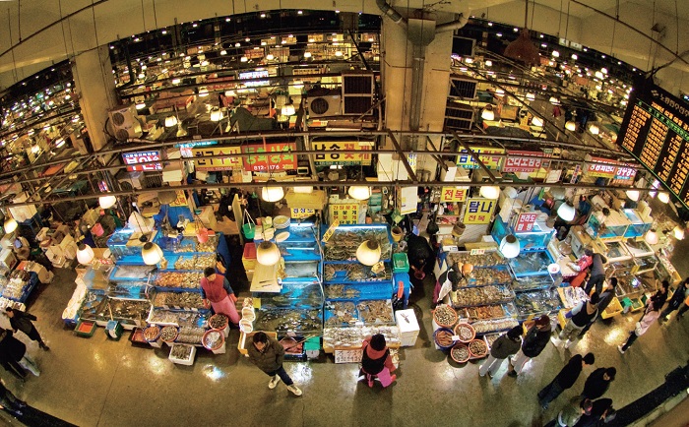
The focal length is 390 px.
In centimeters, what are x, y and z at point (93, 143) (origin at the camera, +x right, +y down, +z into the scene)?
(-622, -175, 978)

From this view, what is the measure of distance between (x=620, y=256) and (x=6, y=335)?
13.4 m

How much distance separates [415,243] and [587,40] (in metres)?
7.50

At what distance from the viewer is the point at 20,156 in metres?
12.7

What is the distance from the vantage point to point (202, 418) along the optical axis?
7551 millimetres

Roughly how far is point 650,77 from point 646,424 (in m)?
5.64

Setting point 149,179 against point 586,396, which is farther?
point 149,179

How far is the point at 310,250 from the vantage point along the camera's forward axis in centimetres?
905

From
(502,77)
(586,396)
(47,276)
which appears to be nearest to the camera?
(586,396)

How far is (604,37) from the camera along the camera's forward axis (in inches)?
406

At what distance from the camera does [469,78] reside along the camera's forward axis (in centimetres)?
841

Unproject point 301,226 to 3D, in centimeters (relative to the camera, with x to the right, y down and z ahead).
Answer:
(-103, 32, 945)

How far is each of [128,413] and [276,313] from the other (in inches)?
132

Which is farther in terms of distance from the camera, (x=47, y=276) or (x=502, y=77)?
(x=502, y=77)

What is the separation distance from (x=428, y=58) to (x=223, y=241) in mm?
6802

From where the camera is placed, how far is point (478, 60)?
20.3m

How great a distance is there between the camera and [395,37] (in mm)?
7691

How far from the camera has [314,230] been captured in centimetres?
926

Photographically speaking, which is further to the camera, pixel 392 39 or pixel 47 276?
pixel 47 276

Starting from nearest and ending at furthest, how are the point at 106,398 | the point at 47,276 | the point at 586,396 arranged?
the point at 586,396
the point at 106,398
the point at 47,276

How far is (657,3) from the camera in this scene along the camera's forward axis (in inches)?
314

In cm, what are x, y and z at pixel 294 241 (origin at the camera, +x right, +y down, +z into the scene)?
(-115, 65, 912)

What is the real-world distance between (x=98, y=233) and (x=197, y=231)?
295cm
